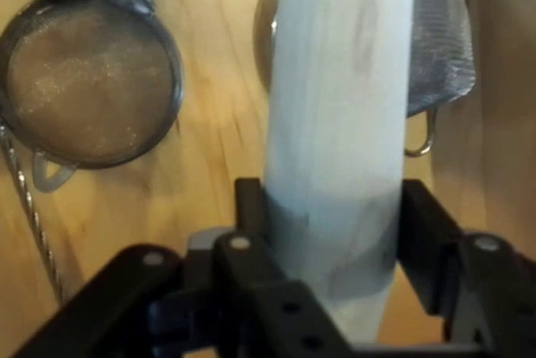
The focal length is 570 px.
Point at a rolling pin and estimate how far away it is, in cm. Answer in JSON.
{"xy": [343, 63], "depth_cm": 14.1}
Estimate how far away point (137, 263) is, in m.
0.116
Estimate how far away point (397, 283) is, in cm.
32.4
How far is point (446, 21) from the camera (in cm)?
23.8
